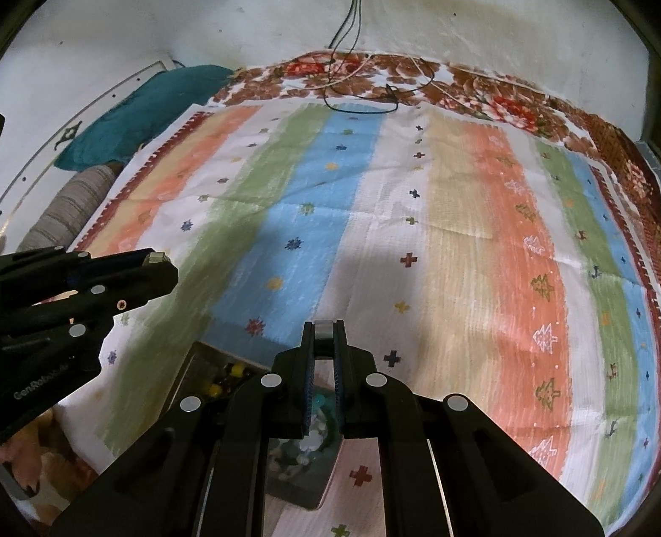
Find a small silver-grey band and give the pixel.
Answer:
(324, 330)

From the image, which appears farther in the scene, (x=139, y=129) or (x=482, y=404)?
(x=139, y=129)

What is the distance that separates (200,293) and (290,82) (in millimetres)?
735

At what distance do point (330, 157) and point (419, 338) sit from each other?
335mm

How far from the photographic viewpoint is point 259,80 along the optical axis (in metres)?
0.707

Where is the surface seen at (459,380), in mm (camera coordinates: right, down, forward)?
(123, 106, 210)

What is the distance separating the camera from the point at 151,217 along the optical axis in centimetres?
39.0

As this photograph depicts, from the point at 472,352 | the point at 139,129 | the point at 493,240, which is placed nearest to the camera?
the point at 472,352

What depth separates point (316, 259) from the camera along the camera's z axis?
1.008 ft

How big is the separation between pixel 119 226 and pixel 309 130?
447 mm

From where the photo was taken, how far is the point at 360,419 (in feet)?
0.217

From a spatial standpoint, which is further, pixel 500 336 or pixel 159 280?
pixel 500 336

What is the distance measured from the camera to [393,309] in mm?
259

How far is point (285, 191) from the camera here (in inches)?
15.15

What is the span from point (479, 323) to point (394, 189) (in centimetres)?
21.9

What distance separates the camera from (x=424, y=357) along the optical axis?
8.95 inches

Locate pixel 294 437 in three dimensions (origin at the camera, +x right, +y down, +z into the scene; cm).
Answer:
(-1.1, 5.1, 6.7)

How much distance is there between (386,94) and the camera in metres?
0.581
